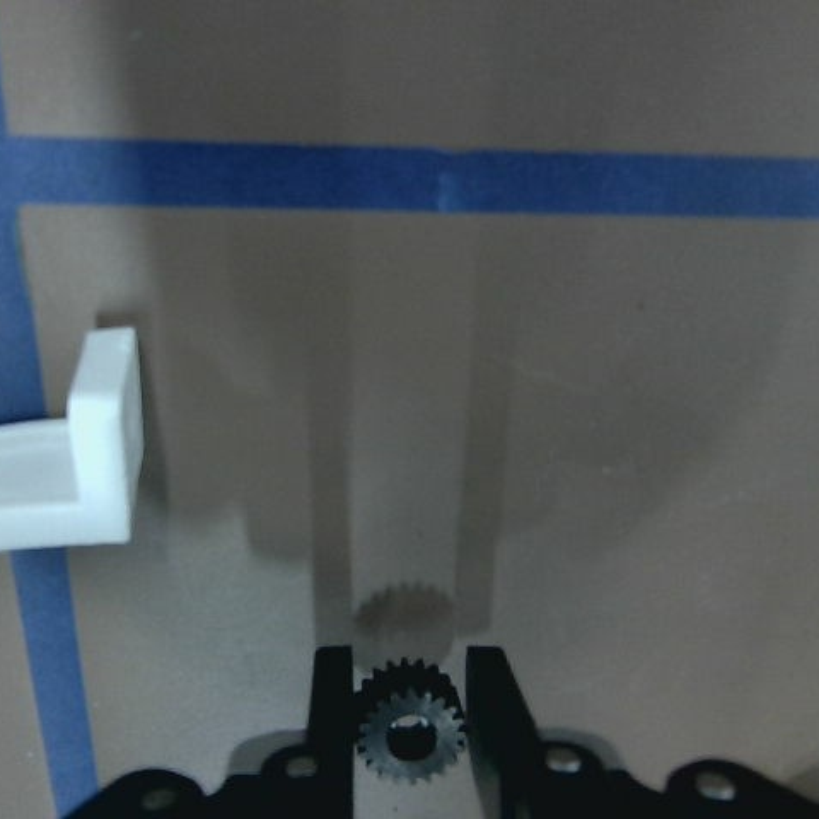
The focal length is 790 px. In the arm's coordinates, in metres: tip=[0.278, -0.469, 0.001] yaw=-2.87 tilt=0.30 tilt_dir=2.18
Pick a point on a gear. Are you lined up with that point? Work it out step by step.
Gear: pixel (408, 703)
Where the gripper would land: (408, 696)
Error right in the picture ≈ -0.001 m
Error up in the picture ≈ 0.003 m
Picture right, in the arm's axes = (cos(yaw), sin(yaw)) = (cos(-2.87), sin(-2.87)) = (-0.963, -0.268)
Picture up, in the arm's axes = (-sin(yaw), cos(yaw)) = (0.268, -0.963)
Move = error right * picture right + error up * picture up = -0.001 * (-0.963, -0.268) + 0.003 * (0.268, -0.963) = (0.002, -0.003) m
Target = tip + move = (0.278, -0.469) + (0.002, -0.003) = (0.280, -0.472) m
Length of the move = sqrt(0.002^2 + (-0.003)^2) = 0.004 m
Lined up (within 0.02 m)? 0.004 < 0.02, so yes
